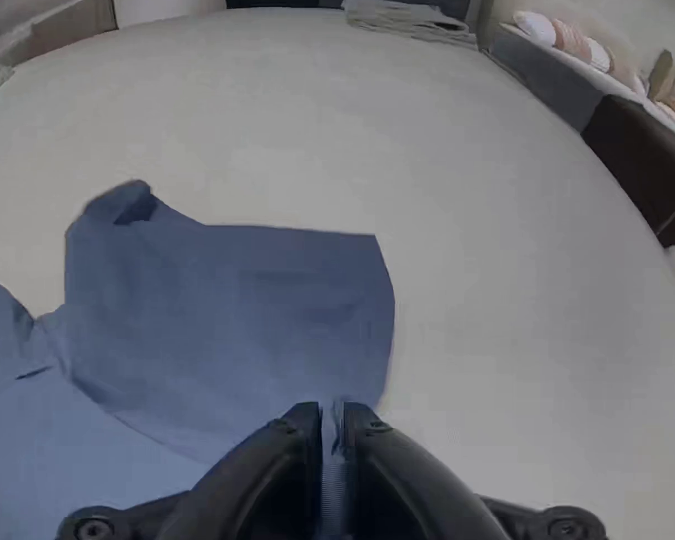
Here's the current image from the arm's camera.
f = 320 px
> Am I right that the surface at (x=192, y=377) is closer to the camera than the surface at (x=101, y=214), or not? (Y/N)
Y
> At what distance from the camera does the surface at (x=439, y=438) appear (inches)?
5.0 inches
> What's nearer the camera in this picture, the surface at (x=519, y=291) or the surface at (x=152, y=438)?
the surface at (x=152, y=438)
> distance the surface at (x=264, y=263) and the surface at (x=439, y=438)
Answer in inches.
4.7 inches
